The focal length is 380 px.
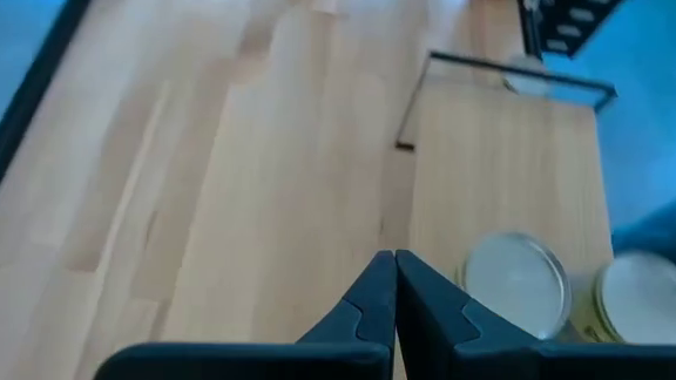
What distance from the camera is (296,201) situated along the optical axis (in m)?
0.50

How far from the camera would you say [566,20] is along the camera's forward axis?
2.661ft

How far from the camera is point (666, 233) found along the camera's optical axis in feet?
2.51

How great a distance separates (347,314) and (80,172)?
54.6 cm

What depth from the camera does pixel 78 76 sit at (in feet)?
1.83

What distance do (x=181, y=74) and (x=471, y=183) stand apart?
0.45 metres

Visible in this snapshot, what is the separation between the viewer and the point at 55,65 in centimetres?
56.3

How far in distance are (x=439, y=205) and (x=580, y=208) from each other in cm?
14.6

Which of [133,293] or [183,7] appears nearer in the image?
[133,293]

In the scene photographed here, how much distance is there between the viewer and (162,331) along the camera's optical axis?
1.399 feet

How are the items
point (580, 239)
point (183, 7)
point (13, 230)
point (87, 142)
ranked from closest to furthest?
point (580, 239), point (13, 230), point (87, 142), point (183, 7)

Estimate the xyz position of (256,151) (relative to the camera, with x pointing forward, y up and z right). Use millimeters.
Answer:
(530, 52, -111)

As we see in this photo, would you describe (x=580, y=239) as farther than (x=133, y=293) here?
No

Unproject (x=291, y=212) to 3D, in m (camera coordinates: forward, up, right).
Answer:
(0.497, -0.030, -0.060)

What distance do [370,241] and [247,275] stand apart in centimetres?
15.8

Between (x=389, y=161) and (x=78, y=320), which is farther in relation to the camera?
(x=389, y=161)

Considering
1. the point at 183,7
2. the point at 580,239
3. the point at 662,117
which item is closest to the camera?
the point at 580,239

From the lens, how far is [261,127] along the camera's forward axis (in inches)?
21.56

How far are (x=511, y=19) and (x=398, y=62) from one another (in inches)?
9.88

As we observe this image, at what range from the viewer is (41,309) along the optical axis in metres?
0.43

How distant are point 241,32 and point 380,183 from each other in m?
0.34

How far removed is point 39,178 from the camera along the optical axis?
0.49 m

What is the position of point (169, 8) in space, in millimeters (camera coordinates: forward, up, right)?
(627, 292, -270)
